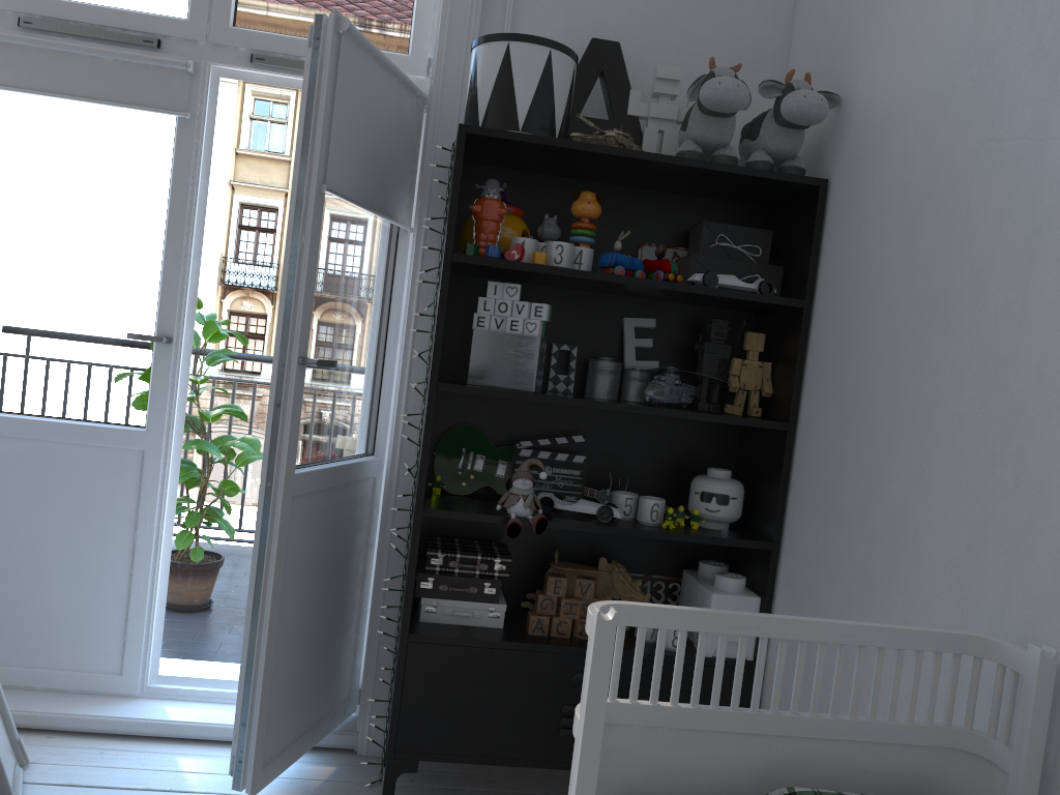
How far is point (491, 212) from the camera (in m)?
2.215
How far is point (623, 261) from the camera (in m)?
2.276
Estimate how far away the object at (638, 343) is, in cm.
253.0
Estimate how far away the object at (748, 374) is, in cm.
239.6
